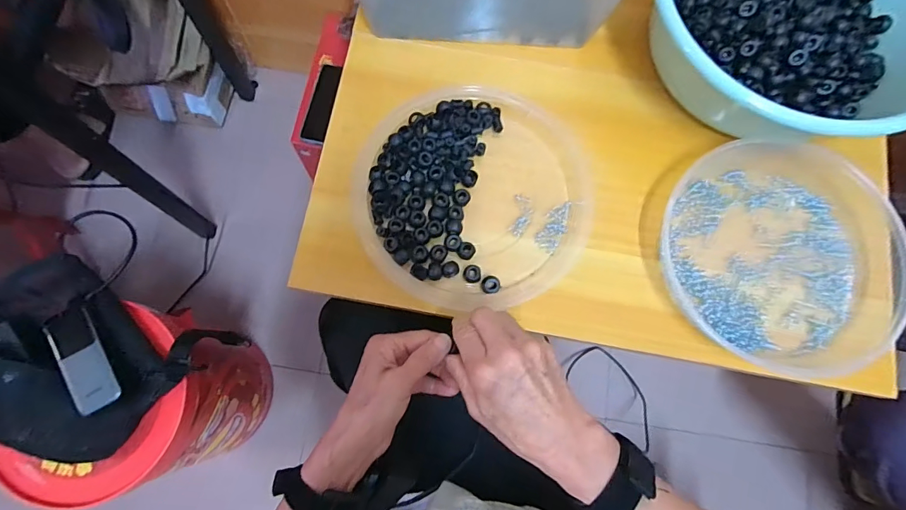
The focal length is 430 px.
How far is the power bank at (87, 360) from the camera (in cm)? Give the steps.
Endpoints: (61, 313), (102, 408)
Physical span ≈ 12.3 cm
Span in pixels = √((102 - 61)² + (408 - 313)²) = 103 px
Depth = focal length · physical span / span in pixels = 430 · 12.3 / 103 = 51.3 cm
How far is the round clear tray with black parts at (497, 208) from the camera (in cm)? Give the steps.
Endpoints: (349, 196), (594, 196)
Physical span ≈ 25.0 cm
Span in pixels = 594 - 349 = 245 px
Depth = focal length · physical span / span in pixels = 430 · 25.0 / 245 = 43.9 cm
